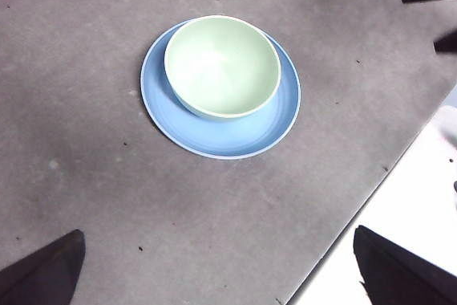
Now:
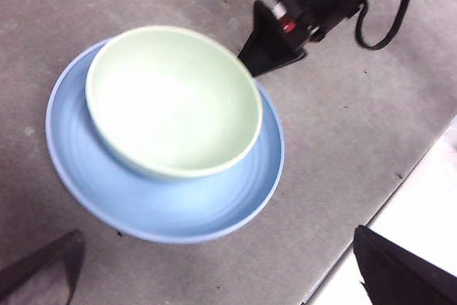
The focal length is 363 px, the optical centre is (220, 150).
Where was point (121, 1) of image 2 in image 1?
[118, 15]
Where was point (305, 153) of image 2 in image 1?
[298, 156]
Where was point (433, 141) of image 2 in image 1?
[420, 129]
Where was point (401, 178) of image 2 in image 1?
[387, 171]
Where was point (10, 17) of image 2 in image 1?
[19, 50]
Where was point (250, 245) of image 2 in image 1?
[251, 247]
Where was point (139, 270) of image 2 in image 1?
[160, 277]
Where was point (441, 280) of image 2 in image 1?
on the gripper
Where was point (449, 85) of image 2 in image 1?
[442, 65]
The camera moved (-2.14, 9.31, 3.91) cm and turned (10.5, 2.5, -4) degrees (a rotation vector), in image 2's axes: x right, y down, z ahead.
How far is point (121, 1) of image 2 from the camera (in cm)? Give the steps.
Same point in image 1: (118, 15)
Lens distortion: small
With the camera's turn undone = (118, 15) rotated by (-10.5, -2.5, 4) degrees = (113, 79)
Shift in y = 79 - 1 = 78 px
Pixels from centre = 79 - 150 = -71 px
Depth = (focal length × move down - pixels from centre × move ahead) / shift = (363 × 9.31 - (-71) × 3.91) / 78 = (3379.53 - (-277.61)) / 78 = 3657.14 / 78 = 46.9 cm
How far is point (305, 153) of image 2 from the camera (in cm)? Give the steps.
Same point in image 1: (298, 156)
Lens distortion: small
With the camera's turn undone = (298, 156) rotated by (-10.5, -2.5, 4) degrees = (280, 228)
Shift in y = 228 - 153 = 75 px
Pixels from centre = 228 - 150 = 78 px
Depth = (focal length × move down - pixels from centre × move ahead) / shift = (363 × 9.31 - 78 × 3.91) / 75 = (3379.53 - 304.98) / 75 = 3074.55 / 75 = 41.0 cm
